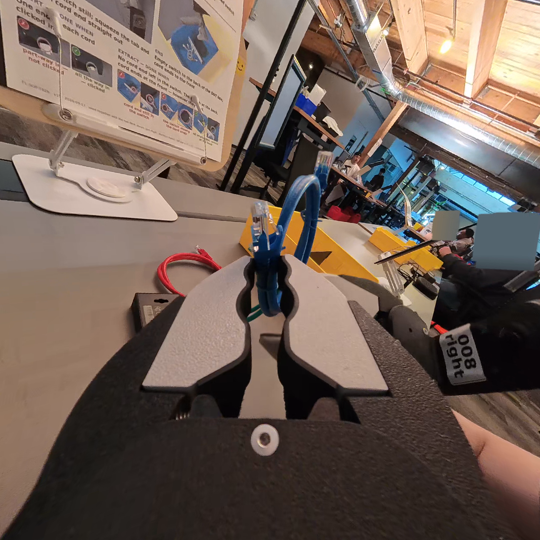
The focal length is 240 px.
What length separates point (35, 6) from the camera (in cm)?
23.6

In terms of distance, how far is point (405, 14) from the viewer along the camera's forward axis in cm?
375.4

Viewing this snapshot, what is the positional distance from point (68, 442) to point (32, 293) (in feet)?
0.91

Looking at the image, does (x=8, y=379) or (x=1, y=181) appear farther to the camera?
(x=1, y=181)

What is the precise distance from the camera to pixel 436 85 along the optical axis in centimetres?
466.6

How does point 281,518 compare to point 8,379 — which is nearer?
point 281,518

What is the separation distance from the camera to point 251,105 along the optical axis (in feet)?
16.27

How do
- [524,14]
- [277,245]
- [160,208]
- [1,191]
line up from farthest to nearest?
[524,14]
[160,208]
[1,191]
[277,245]

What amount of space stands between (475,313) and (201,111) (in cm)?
219.5

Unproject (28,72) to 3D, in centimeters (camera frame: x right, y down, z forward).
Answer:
(-24.9, -20.4, 24.4)

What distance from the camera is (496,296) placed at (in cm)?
167.8

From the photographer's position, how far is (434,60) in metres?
4.71

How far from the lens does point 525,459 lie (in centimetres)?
29.4

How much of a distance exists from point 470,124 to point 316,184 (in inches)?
245.68

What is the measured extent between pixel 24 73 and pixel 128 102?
0.10 metres

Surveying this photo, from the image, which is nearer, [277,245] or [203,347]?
[203,347]

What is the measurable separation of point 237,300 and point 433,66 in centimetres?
702.6

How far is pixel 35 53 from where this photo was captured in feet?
0.80

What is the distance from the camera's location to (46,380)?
0.20 metres

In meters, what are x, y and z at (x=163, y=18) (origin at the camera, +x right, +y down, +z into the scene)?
(-0.142, -0.332, 0.317)

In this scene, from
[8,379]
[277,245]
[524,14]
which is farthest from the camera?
[524,14]

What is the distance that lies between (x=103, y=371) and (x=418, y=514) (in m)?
0.08

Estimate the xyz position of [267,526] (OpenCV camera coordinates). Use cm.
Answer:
(0.0, 4.2, 3.8)
